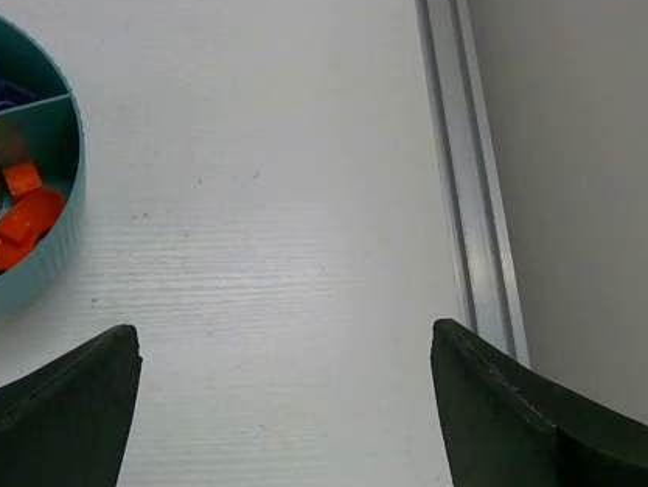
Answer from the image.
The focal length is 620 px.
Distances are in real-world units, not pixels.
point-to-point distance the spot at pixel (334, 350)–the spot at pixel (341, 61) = 8.4 inches
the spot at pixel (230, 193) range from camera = 15.5 inches
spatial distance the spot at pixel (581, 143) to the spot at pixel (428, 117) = 4.4 inches
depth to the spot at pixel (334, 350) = 15.3 inches
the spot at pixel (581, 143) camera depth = 17.4 inches
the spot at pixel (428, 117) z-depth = 18.4 inches
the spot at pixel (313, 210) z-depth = 16.2 inches
